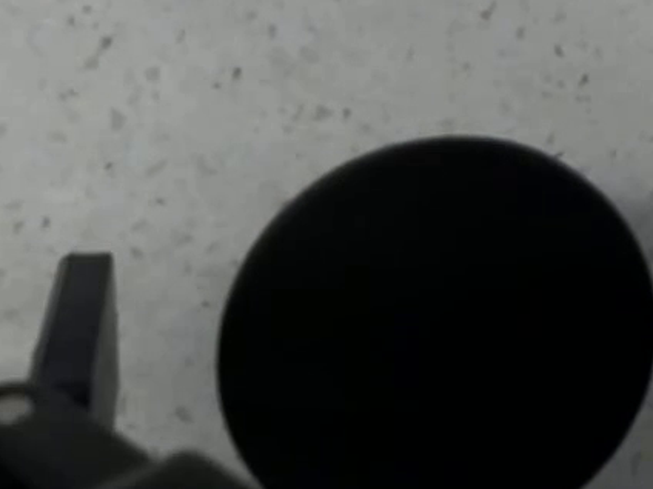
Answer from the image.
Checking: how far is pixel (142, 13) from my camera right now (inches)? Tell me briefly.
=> The estimated depth of pixel (142, 13) from the camera is 7.5 inches.
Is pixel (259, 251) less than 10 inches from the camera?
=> Yep.
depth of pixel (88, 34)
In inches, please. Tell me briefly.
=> From the lens, pixel (88, 34) is about 7.5 inches away.
